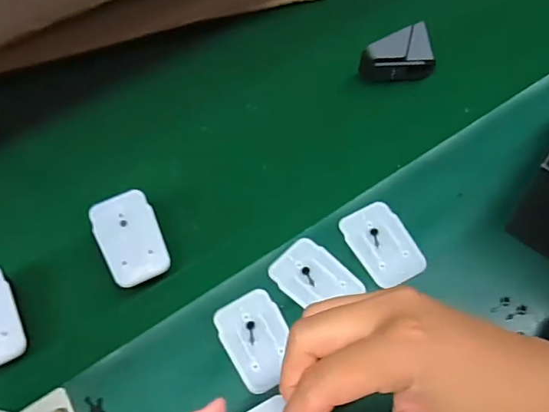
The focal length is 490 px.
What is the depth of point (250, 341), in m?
0.34
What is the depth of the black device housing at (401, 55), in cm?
46.1
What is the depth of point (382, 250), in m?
0.38
